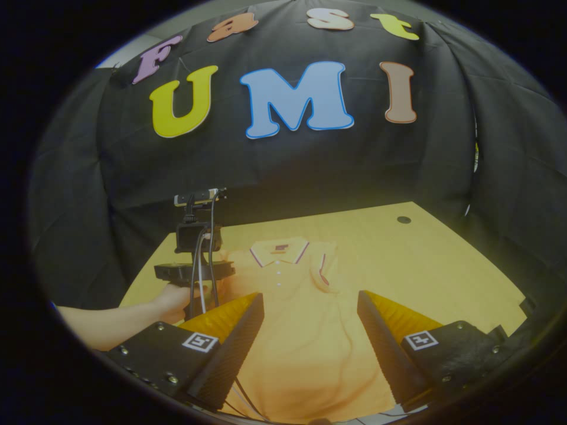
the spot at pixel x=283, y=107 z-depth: 52.2 cm
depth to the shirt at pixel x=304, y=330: 30.1 cm
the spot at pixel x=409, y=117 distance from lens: 49.1 cm
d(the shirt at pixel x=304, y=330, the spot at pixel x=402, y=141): 74.2 cm
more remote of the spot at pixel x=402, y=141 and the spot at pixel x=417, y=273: The spot at pixel x=402, y=141
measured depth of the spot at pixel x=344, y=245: 53.5 cm
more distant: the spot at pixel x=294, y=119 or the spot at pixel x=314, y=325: The spot at pixel x=294, y=119
